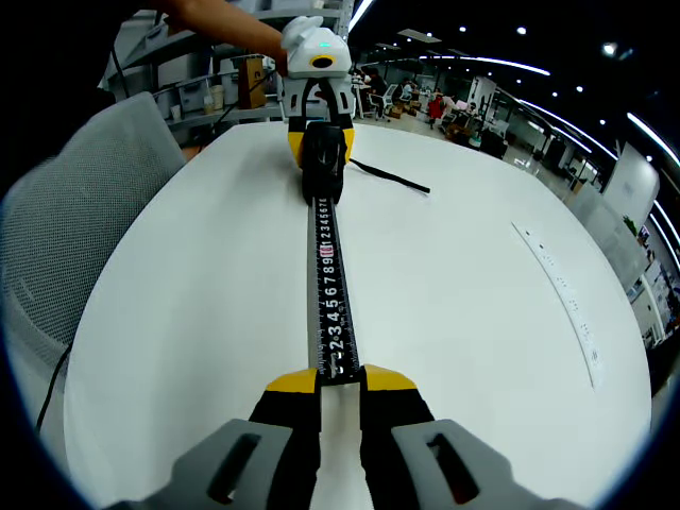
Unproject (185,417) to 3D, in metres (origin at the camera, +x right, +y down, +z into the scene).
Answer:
(-0.103, 0.098, 0.089)

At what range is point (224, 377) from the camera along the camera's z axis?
0.115m

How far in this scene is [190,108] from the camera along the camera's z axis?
35.74 inches

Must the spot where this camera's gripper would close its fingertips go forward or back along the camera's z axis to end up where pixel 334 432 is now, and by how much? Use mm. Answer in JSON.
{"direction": "back", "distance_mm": 21}

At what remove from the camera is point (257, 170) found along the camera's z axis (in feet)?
0.989

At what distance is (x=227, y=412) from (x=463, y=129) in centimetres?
515.5

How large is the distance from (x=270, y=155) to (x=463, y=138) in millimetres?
4819

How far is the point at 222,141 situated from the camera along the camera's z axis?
0.399m

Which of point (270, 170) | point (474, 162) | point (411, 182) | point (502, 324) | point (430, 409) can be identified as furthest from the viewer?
point (474, 162)

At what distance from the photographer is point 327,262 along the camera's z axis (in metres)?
0.179

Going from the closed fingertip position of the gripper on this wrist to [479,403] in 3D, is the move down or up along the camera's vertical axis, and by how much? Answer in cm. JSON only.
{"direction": "down", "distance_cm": 4.1}

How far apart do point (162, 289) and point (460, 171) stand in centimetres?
54.9

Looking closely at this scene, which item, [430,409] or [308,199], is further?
[308,199]

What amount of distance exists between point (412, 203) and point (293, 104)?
0.677 ft

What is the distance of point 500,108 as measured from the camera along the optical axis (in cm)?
356.7

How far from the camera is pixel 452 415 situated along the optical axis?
11.4cm

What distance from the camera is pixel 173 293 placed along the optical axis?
0.484 feet

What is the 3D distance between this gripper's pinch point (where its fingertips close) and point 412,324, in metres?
0.062

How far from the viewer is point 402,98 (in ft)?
13.404

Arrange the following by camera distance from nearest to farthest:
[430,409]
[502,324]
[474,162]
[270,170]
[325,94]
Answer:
[430,409]
[502,324]
[325,94]
[270,170]
[474,162]

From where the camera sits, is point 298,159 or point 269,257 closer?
point 269,257

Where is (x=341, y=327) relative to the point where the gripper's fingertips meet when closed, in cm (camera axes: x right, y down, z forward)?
(-0.7, -2.1, 1.3)

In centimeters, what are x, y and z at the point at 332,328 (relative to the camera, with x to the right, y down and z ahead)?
(-0.9, 4.1, 13.7)

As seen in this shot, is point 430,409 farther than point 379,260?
No

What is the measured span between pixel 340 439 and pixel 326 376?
4.2cm

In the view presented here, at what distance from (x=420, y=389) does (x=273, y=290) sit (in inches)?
5.11

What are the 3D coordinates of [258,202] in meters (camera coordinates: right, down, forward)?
(-0.104, -0.072, 0.244)
